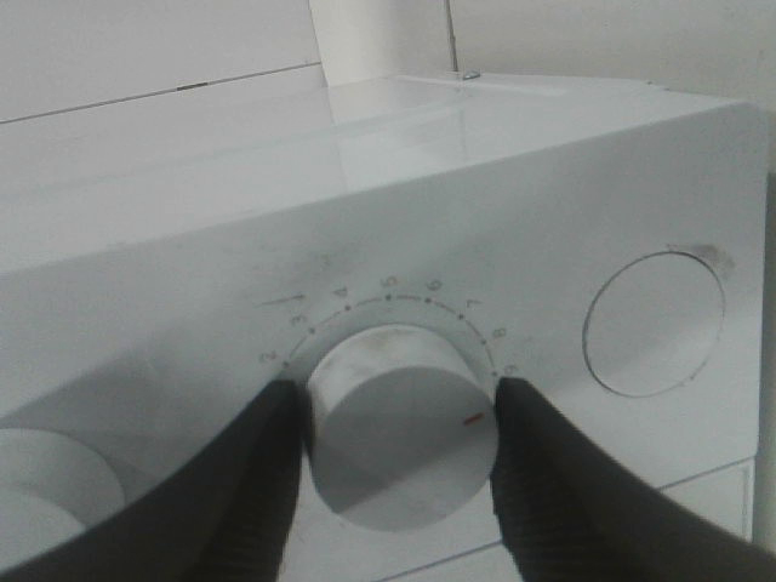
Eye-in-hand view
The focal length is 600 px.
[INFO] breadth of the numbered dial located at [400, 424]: 3 cm
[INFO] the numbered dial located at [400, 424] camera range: 11 cm
